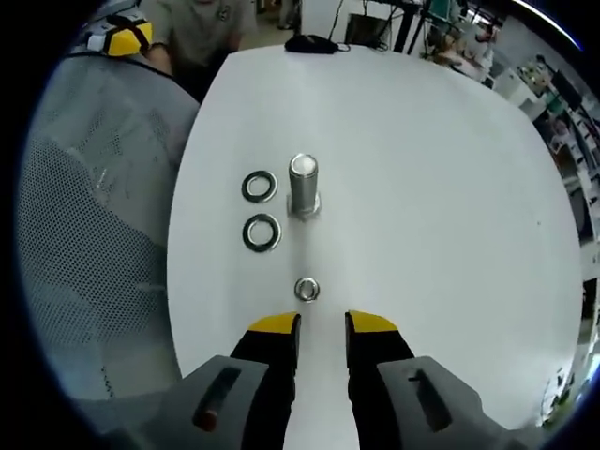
Tell me: the washer or the desk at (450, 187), which is nearer the camera?

washer

Planning a pinch grasp on the washer: how wide is it (inches)?

0.8

how wide the stud is (inches)?

0.7

How far into the scene is the stud, counting from the camera (inches)?

5.0

